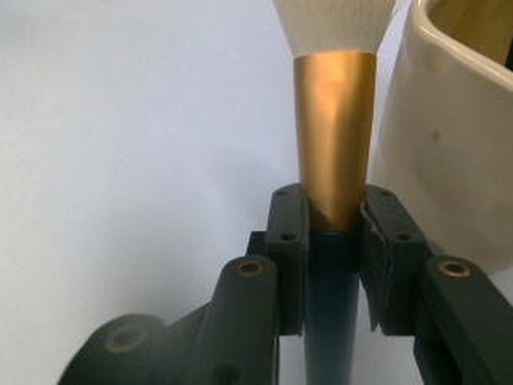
**Which side of the copper ferrule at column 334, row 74 is the inner side, facing the cream square cup, in the image, right or left?
[A] left [B] right**
B

**Which way would you flick the cream square cup, left or right from the camera's view, to widen its gap to the copper ferrule?
[A] right [B] left**
A

**Turn the image upside down: which of the copper ferrule or the cream square cup would now appear higher?
[A] the copper ferrule [B] the cream square cup**
B

